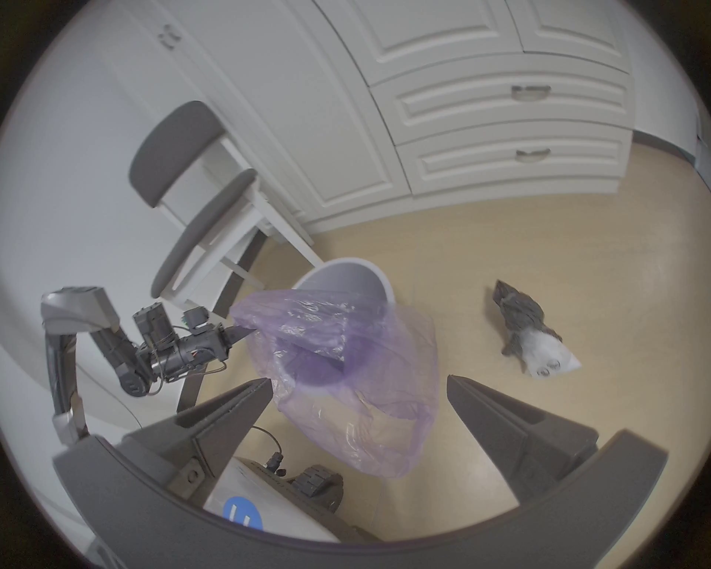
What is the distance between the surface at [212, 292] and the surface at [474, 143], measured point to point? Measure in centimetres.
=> 131.8 cm
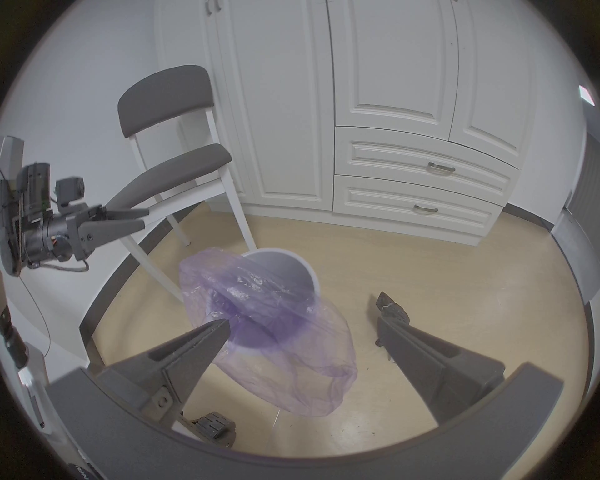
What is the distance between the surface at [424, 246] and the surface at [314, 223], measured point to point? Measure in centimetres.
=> 54.6 cm
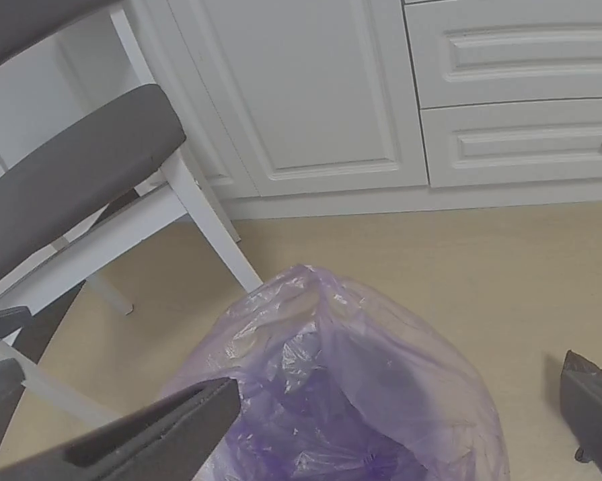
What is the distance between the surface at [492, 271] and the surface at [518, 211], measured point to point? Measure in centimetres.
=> 17.2 cm
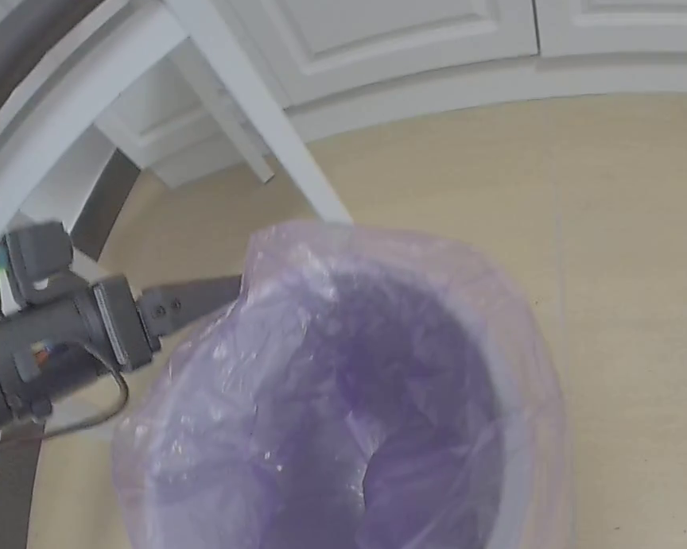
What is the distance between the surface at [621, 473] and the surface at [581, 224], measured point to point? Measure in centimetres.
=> 30.5 cm
